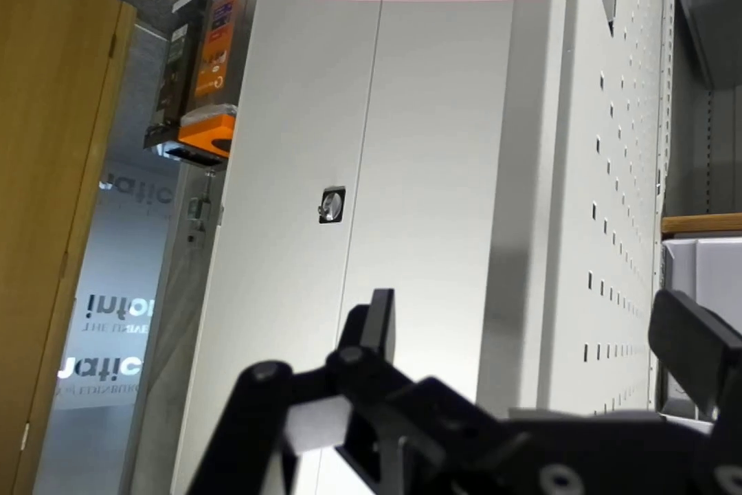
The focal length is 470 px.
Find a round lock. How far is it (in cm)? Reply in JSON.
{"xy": [332, 205], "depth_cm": 120.9}
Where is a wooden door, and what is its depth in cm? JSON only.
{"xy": [47, 206], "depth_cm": 189.3}
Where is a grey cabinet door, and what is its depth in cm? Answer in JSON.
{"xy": [534, 275], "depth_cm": 16.7}
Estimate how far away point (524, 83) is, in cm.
17.7
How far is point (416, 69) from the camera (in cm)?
111.4
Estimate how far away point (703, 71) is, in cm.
119.8
